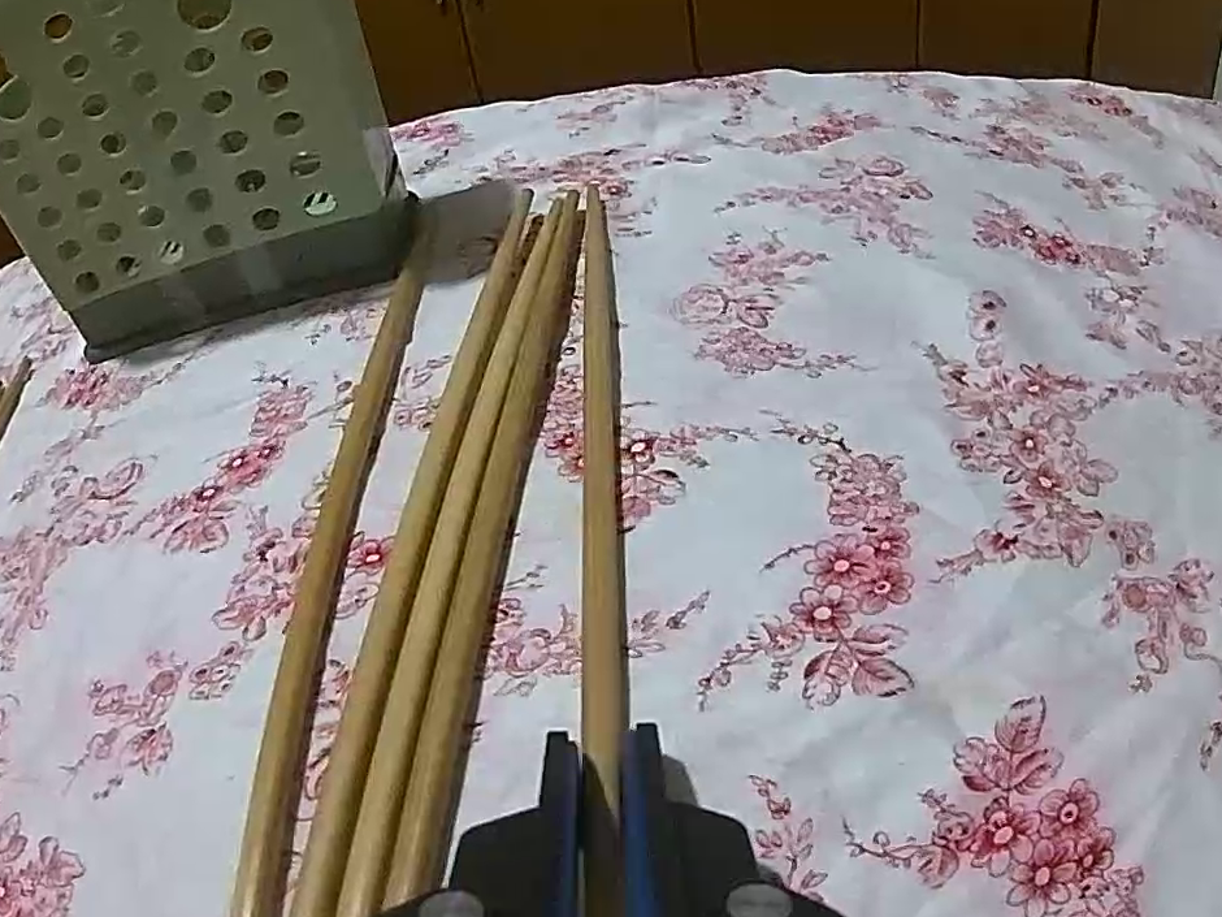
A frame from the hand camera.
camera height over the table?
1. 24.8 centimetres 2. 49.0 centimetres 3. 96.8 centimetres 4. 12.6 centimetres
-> 4. 12.6 centimetres
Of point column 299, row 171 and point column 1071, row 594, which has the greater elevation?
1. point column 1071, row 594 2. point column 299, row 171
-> 2. point column 299, row 171
